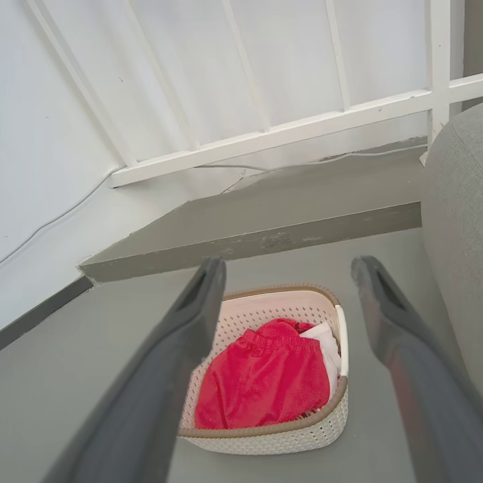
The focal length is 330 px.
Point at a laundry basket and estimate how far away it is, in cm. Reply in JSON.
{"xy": [301, 302], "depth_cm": 54.9}
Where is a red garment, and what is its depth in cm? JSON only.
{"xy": [265, 384], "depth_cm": 47.6}
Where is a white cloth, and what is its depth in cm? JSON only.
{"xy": [319, 333], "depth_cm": 54.4}
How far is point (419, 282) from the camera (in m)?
0.64
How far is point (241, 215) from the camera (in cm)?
89.0
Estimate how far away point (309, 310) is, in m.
0.55
